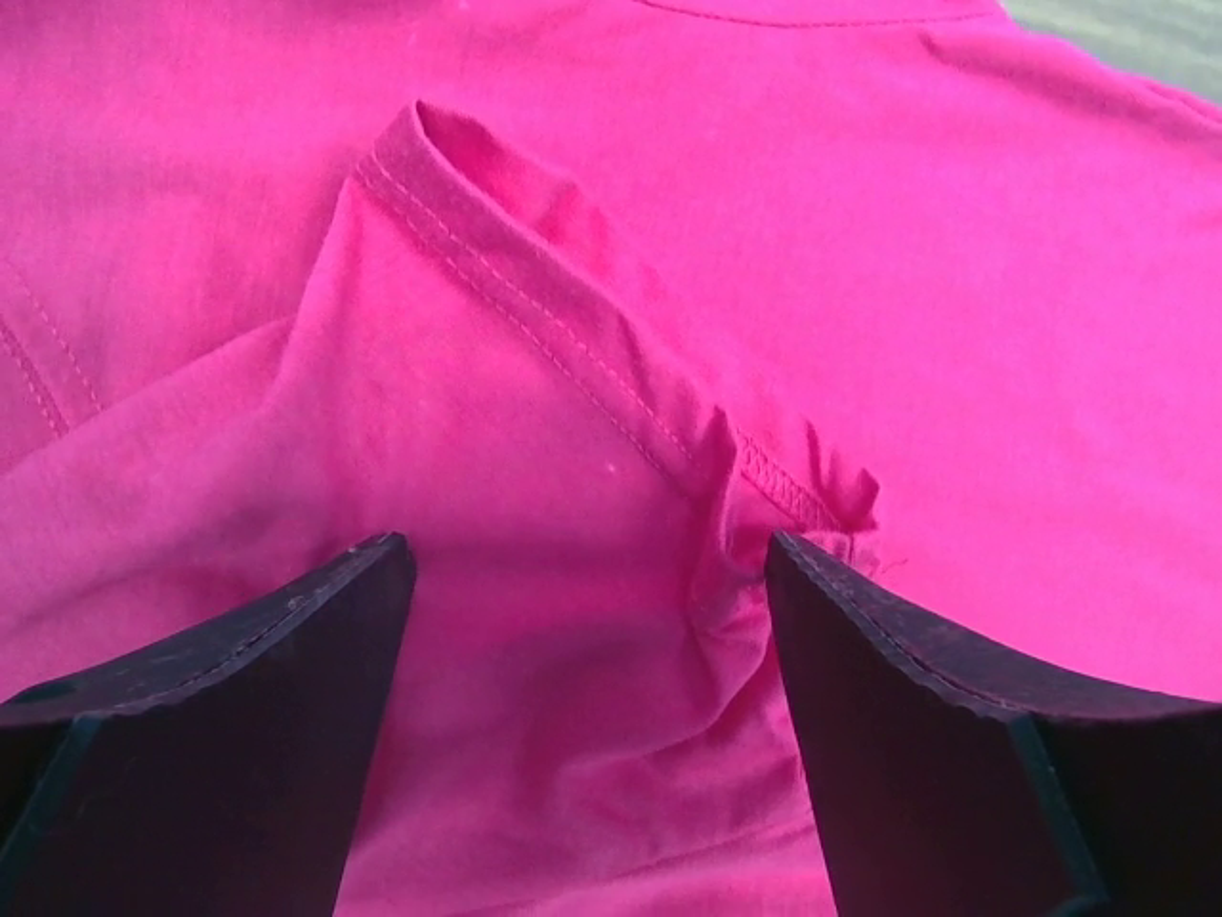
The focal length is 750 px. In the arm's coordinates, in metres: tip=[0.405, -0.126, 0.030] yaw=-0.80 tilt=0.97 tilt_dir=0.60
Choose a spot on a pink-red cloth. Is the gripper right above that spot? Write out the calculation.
Pink-red cloth: at (541, 287)
Spot straight below the gripper: (584, 550)
Gap right in the picture ~ -0.009 m
Gap up in the picture ~ 0.053 m
Picture right, in the arm's axes = (cos(yaw), sin(yaw)) = (cos(-0.80), sin(-0.80)) = (0.697, -0.717)
Picture up, in the arm's axes = (-sin(yaw), cos(yaw)) = (0.717, 0.697)
Move = gap right * picture right + gap up * picture up = -0.009 * (0.697, -0.717) + 0.053 * (0.717, 0.697) = (0.032, 0.043) m
Goal = tip + move = (0.405, -0.126) + (0.032, 0.043) = (0.437, -0.083) m
Distance to move = sqrt(0.032**2 + 0.043**2) = 0.054 m
Lined up (within 0.02 m)? 0.054 >= 0.02, so no
